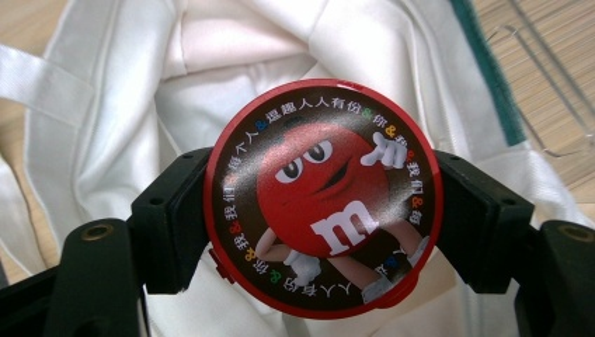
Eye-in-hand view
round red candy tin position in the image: <323, 197>
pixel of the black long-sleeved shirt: Black long-sleeved shirt not visible.
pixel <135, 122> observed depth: 7.0 inches.
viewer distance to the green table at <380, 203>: Not found.
